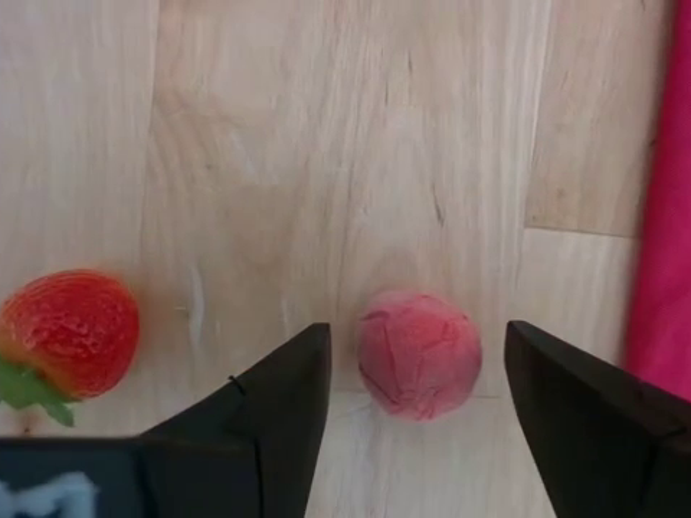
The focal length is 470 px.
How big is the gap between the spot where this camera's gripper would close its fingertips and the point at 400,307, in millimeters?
9

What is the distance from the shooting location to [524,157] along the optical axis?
0.391ft

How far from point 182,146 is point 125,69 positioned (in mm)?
20

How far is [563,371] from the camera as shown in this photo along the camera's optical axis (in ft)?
0.249

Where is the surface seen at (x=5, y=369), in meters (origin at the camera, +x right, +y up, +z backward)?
(-0.062, -0.020, -0.087)

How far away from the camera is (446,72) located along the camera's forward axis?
4.53 inches

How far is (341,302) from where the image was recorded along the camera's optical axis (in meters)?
0.116

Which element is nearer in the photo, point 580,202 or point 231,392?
point 231,392

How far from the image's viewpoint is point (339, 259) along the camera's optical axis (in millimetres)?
115

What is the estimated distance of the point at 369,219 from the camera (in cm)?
11.5

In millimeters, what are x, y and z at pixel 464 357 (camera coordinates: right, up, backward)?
(27, -23, -106)

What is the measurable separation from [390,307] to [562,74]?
7.6 cm

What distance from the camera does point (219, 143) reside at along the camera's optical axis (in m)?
0.110

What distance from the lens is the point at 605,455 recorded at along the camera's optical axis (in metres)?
0.065

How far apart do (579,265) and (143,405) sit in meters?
0.117

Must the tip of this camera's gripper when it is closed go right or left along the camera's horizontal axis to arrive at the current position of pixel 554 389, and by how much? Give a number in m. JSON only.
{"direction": "right", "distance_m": 0.020}

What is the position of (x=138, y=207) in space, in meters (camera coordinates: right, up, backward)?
(-0.047, 0.012, -0.108)

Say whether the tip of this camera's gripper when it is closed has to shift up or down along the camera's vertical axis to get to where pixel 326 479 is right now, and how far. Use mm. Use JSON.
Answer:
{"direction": "down", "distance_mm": 37}

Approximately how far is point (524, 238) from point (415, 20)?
61 mm

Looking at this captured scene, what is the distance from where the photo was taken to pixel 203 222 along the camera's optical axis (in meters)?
0.110

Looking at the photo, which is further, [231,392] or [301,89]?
[301,89]

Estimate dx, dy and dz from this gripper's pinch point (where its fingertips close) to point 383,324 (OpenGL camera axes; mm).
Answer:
(-8, 4, -1)

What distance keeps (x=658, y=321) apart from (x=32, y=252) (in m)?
0.159

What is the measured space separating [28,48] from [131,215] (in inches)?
1.61

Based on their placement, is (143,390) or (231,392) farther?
(143,390)
